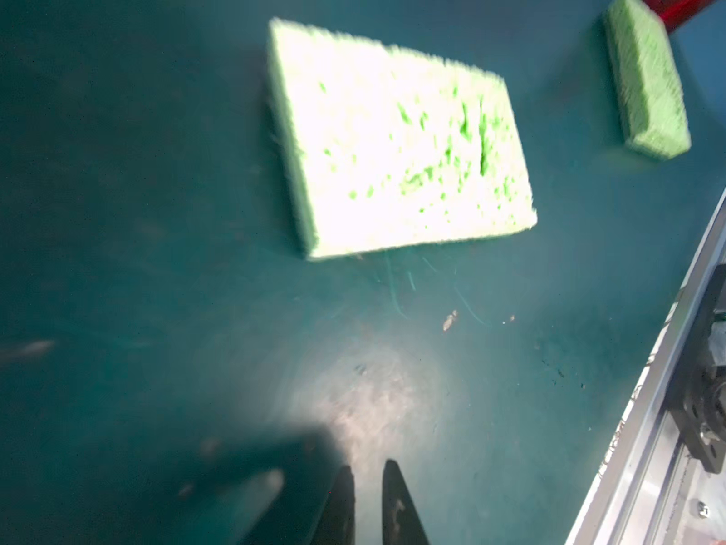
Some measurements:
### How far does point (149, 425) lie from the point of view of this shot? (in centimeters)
8.3cm

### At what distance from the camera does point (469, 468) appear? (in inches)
4.9in

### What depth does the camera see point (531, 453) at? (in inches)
5.6in

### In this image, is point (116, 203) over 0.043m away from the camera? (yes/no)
Yes

